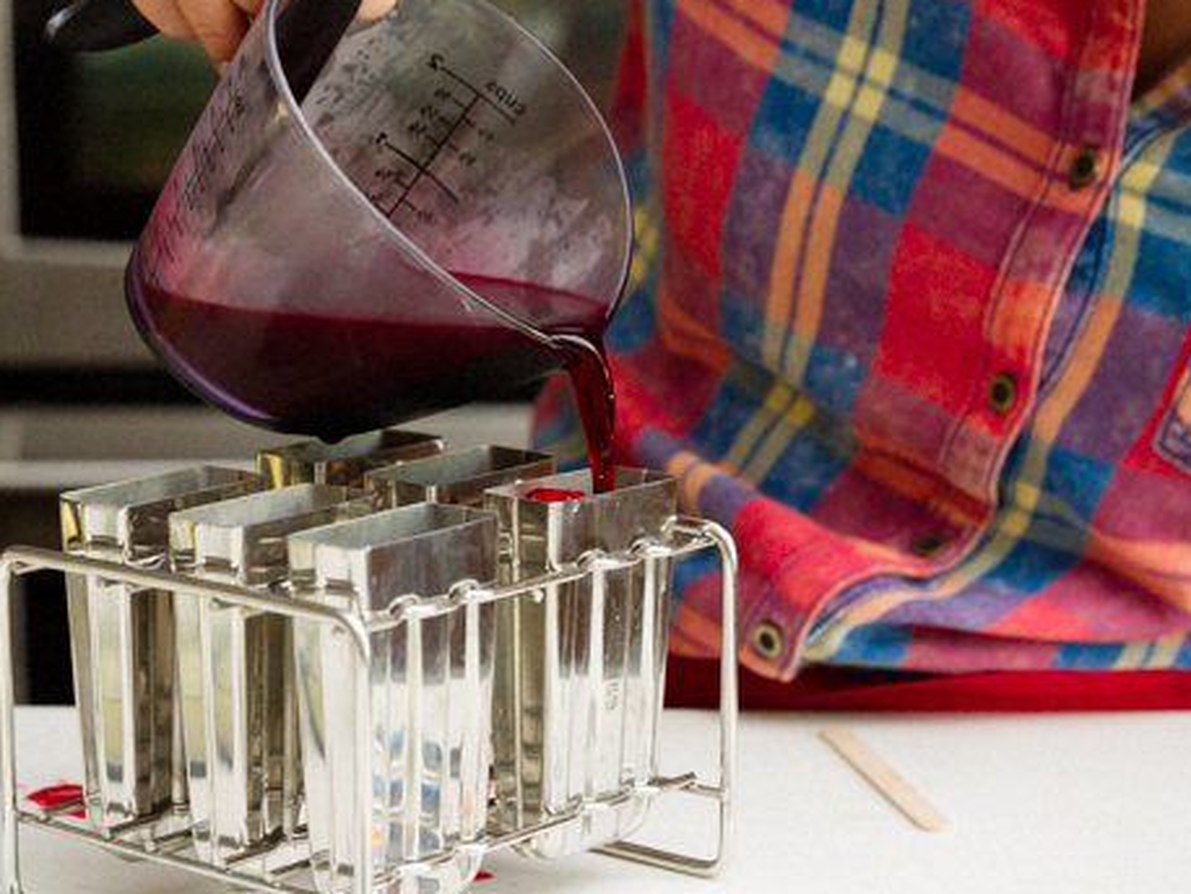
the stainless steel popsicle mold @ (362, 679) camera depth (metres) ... 0.684
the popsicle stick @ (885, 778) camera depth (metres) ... 0.868
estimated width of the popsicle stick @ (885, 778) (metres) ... 0.008
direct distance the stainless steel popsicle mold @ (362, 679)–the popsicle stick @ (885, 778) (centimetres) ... 24.1
